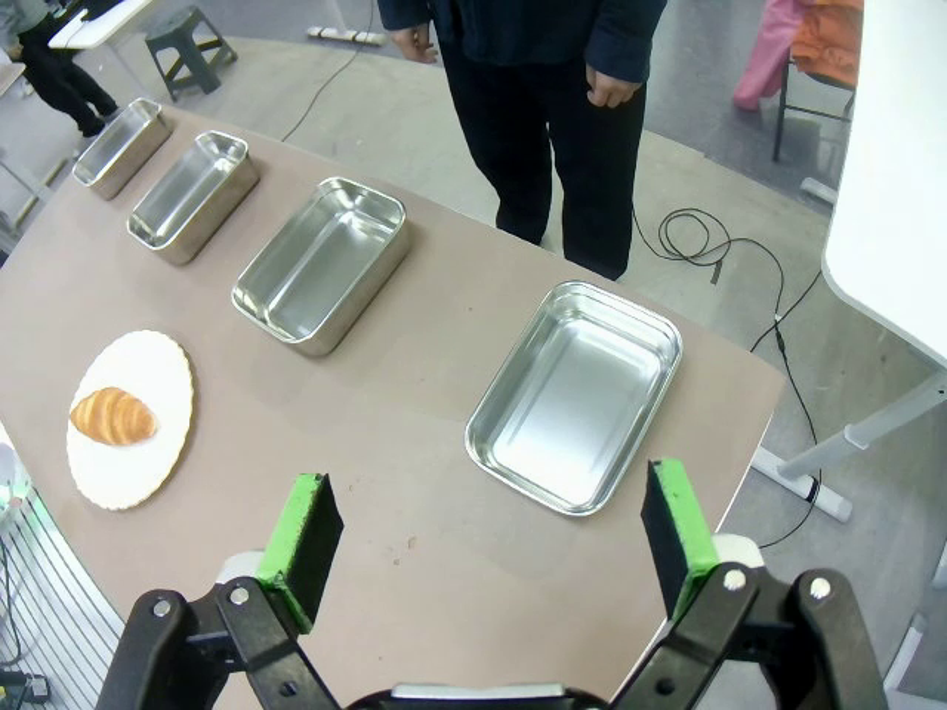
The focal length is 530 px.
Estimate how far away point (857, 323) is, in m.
1.305
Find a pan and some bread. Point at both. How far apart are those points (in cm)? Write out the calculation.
Pan: pixel (574, 397), depth ~ 47.5 cm
Bread: pixel (114, 416), depth ~ 50.6 cm
Gap across the image ~ 49.8 cm
Depth gap = 50.6 - 47.5 = 3.1 cm
Distance = sqrt(gap across the image**2 + depth gap**2) = sqrt(49.8**2 + 3.1**2) = 49.9 cm
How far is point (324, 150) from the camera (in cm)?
192.5
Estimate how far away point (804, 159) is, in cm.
156.1
